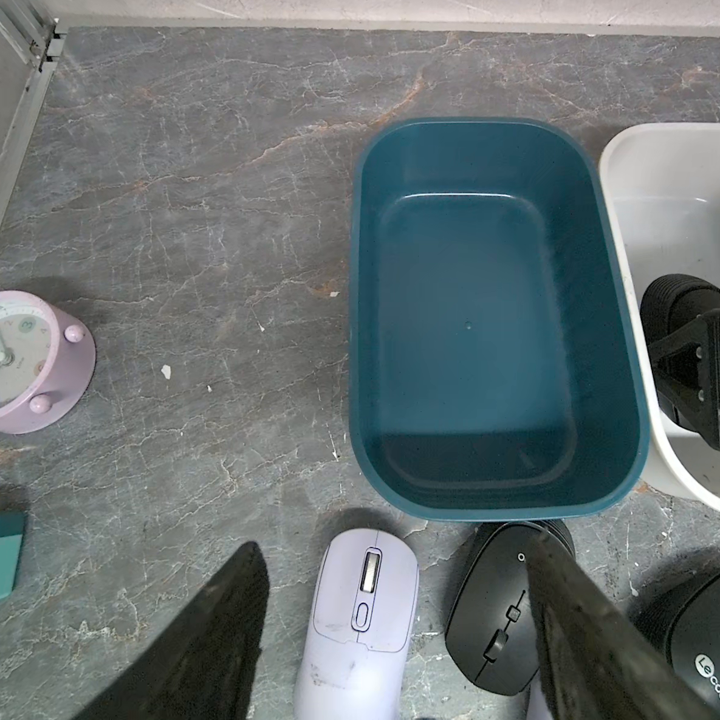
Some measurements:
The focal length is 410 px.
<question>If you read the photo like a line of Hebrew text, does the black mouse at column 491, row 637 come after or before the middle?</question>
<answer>Before</answer>
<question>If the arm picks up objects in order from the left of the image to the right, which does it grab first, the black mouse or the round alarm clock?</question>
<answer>The round alarm clock</answer>
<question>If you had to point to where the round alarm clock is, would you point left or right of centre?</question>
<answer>Left</answer>
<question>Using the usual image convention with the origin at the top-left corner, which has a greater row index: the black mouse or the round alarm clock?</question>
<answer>The black mouse</answer>
